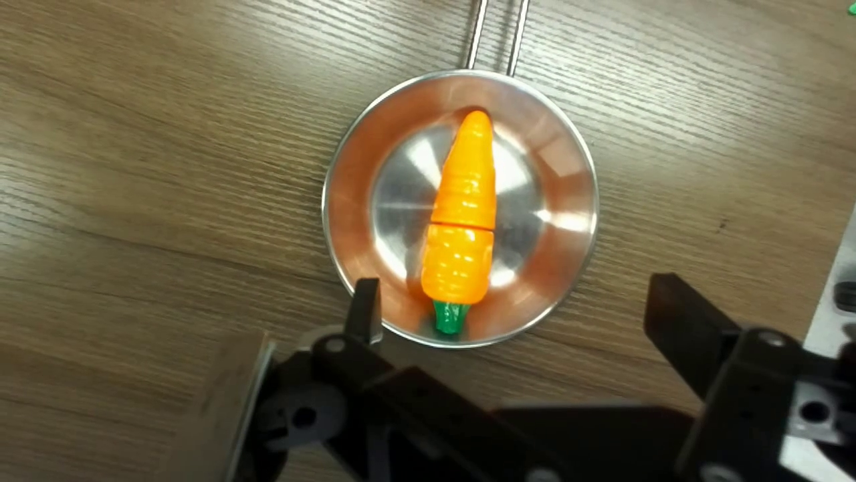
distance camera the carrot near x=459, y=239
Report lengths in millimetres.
240 mm

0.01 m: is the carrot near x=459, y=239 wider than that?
Yes

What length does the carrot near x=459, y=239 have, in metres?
0.115 m

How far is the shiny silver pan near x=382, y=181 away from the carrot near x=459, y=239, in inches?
2.2 in

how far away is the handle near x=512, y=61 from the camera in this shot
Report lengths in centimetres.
26.2 cm

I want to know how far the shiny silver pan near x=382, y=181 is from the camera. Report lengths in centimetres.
26.5 cm

